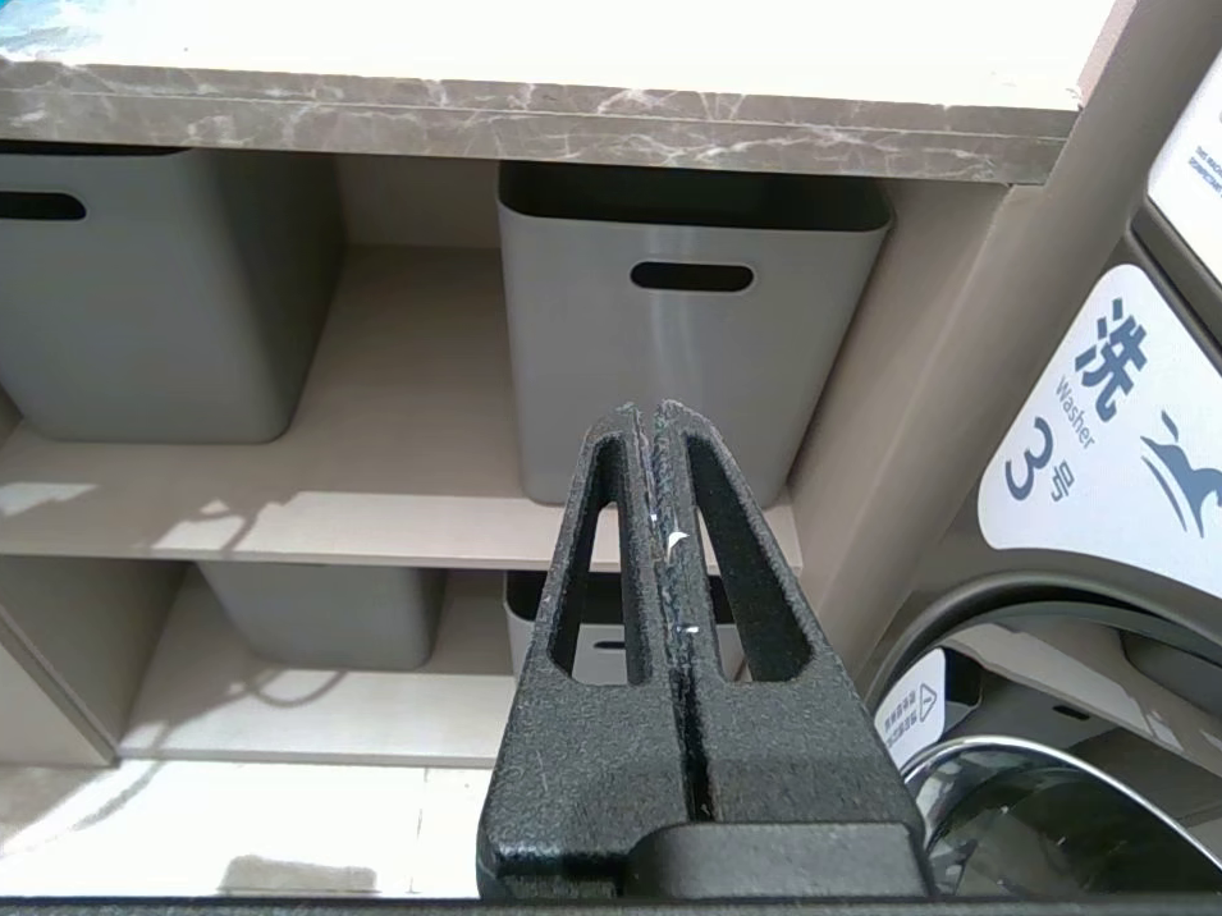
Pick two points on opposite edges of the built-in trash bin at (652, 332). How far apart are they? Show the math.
Physical size ≈ 23.0 cm
Endpoints: (510, 332), (842, 334)
Apparent size = sqrt((842 - 510)^2 + (334 - 332)^2) = 332 px
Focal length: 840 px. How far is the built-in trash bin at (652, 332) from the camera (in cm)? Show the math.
Depth = focal length * physical size / apparent size = 840 * 23.0 / 332 = 58.2 cm
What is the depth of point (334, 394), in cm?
82.7
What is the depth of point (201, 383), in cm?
70.2
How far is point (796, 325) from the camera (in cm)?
56.9
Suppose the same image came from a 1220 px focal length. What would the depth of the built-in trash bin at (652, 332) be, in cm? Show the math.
Depth = focal length * physical size / apparent size = 1220 * 23.0 / 332 = 84.5 cm
